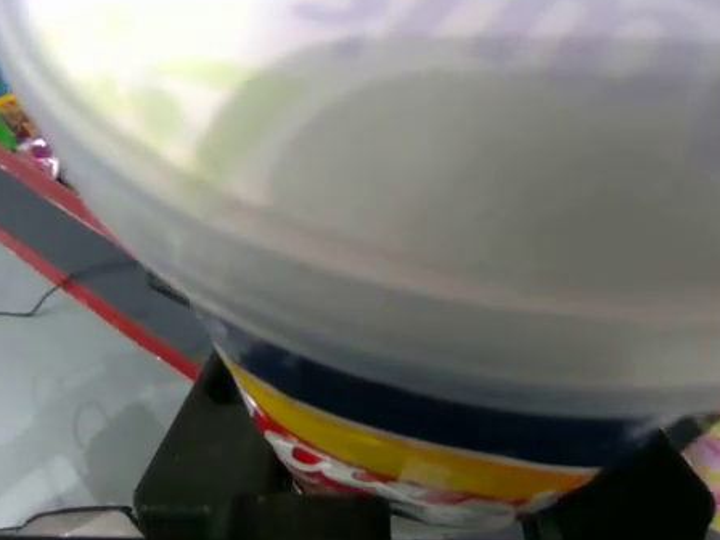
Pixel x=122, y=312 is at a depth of 46.1 inches.
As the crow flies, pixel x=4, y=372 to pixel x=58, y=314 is 7.0 inches.
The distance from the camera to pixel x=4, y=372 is 49.2 inches.
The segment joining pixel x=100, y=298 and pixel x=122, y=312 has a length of 2.7 inches.
